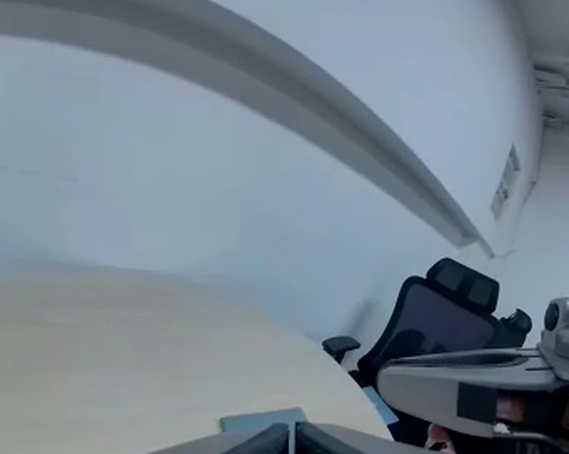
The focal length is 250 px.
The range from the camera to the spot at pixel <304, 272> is 108.0 centimetres.
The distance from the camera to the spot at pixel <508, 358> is 11.9 centimetres.
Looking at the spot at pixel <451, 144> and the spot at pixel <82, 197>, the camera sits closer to the spot at pixel <82, 197>.
